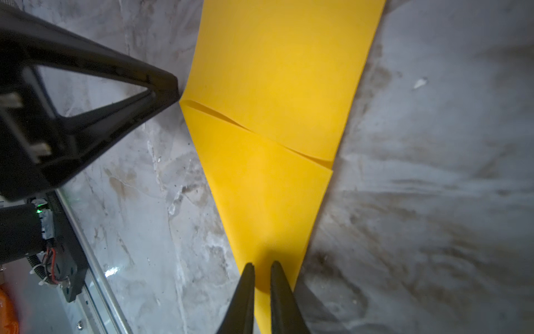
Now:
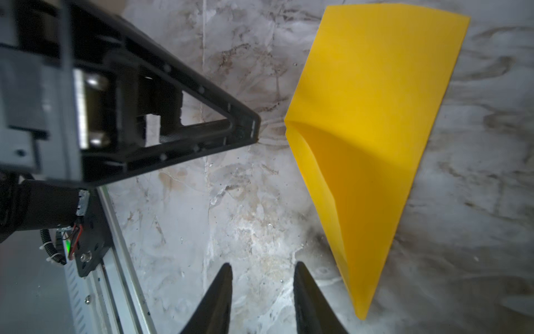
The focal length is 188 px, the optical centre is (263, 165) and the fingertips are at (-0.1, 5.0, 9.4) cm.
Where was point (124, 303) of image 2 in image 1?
[113, 329]
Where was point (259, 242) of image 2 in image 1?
[235, 264]
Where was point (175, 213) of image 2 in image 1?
[136, 227]
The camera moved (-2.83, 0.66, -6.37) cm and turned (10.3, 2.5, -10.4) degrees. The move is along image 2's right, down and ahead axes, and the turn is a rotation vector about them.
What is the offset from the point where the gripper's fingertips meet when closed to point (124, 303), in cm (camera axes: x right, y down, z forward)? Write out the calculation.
In image 1: (113, 329)
Lens distortion: small
With the camera's turn undone = (113, 329) rotated by (-10.3, -2.5, 10.4) degrees = (30, 369)
Parallax in x = 30 - 124 = -94 px
Pixels from centre = 30 - 263 = -233 px
Depth = (focal length * move right - pixels from centre * move ahead) / parallax = (188 * (-2.83) - (-233) * (-6.37)) / (-94) = (-532.04 - 1484.21) / (-94) = -2016.25 / (-94) = 21.4 cm
Right of the camera ~ -15.9 cm
Down from the camera ~ 14.8 cm
From the fingertips = (right, down, depth) - fingertips = (-15.9, 14.8, 21.4) - (-0.1, 5.0, 9.4) = (-15.8, 9.8, 12.0) cm
Between the fingers? no
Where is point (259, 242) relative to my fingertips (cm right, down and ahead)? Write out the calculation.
In image 1: (235, 264)
Lens distortion: small
With the camera's turn undone = (235, 264) rotated by (-10.3, -2.5, 10.4) degrees = (200, 305)
Parallax in y = 305 - 242 = 63 px
Pixels from centre = 305 - 165 = 140 px
Depth = (focal length * move down - pixels from centre * move ahead) / parallax = (188 * 0.66 - 140 * (-6.37)) / 63 = (124.08 - (-891.8)) / 63 = 1015.88 / 63 = 16.1 cm
Right of the camera ~ -0.4 cm
Down from the camera ~ 6.2 cm
From the fingertips = (right, down, depth) - fingertips = (-0.4, 6.2, 16.1) - (-0.1, 5.0, 9.4) = (-0.3, 1.2, 6.7) cm
Between the fingers? no
